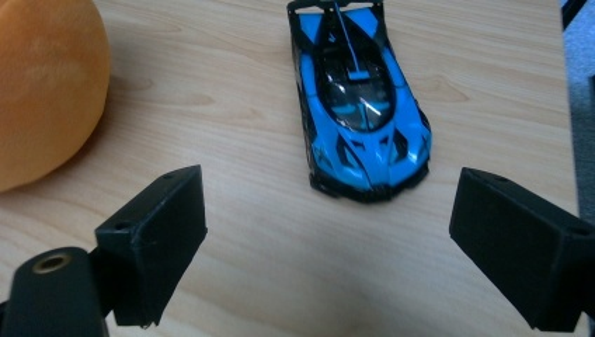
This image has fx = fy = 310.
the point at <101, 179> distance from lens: 18.0 cm.
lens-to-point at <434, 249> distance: 15.2 cm.
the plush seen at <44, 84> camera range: 13.7 cm.
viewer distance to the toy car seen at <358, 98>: 17.4 cm.
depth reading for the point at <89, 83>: 16.0 cm.
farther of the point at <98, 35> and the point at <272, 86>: The point at <272, 86>.
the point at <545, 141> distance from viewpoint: 18.5 cm.
